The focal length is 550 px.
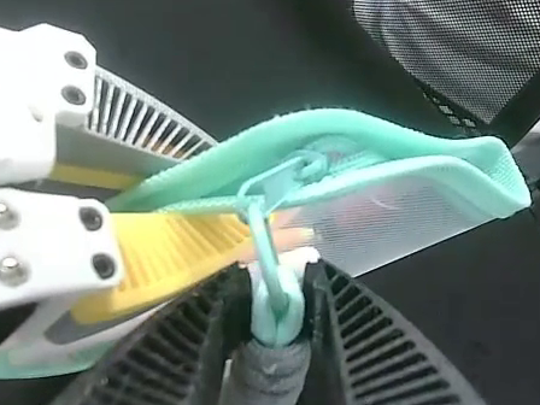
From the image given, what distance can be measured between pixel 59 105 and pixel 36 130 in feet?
0.04

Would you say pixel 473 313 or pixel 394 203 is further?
pixel 473 313

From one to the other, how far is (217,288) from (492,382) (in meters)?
0.31

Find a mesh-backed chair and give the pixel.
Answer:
(488, 0)

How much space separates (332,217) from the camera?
0.560 ft

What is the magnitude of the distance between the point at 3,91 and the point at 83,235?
3.4cm

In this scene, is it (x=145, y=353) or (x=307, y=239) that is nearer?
(x=145, y=353)

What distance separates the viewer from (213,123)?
0.41m

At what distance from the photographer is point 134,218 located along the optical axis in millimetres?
137

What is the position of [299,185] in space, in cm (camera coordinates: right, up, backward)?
(0.8, 0.5, -14.1)

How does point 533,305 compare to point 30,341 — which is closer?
point 30,341

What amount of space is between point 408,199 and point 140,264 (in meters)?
0.09

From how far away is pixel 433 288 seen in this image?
1.283 ft

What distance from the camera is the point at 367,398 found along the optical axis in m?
0.09

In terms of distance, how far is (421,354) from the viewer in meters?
0.10

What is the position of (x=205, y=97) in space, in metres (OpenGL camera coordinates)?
(-0.050, 0.081, -0.424)

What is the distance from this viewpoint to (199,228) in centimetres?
15.1

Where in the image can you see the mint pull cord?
[273, 306]

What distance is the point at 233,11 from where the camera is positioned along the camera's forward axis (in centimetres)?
49.4
